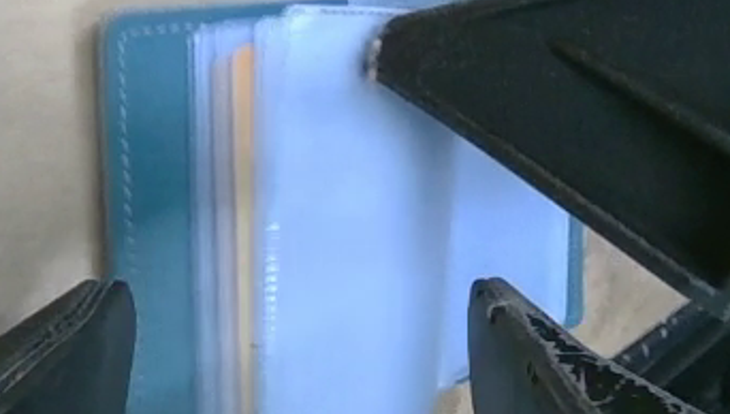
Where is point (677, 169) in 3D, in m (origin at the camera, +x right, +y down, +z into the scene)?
(0.053, -0.007, 0.158)

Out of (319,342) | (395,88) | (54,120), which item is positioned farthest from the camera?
(319,342)

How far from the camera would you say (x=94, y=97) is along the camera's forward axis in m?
0.157

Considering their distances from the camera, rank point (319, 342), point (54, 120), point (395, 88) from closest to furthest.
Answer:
point (54, 120) < point (395, 88) < point (319, 342)

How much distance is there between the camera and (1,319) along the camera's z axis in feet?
0.500

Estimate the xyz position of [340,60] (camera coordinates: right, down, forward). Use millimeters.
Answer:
(-5, -30, 186)

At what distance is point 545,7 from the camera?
16.4 cm

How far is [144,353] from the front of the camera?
0.171 metres

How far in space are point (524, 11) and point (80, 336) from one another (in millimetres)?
97

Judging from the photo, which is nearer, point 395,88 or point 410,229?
point 395,88

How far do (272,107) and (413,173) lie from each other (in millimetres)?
43

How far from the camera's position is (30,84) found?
148mm

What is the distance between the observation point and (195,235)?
0.569 ft

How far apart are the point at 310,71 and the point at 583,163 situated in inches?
2.22

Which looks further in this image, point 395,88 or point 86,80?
point 395,88

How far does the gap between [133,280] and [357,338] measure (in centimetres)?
6.1

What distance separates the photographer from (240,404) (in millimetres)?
191

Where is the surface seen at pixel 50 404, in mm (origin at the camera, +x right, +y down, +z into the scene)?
(-36, 22, 104)

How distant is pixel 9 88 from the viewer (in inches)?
5.73

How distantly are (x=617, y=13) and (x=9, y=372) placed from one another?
11.5 cm

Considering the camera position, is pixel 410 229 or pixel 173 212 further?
pixel 410 229

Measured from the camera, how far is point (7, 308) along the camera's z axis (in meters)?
0.153
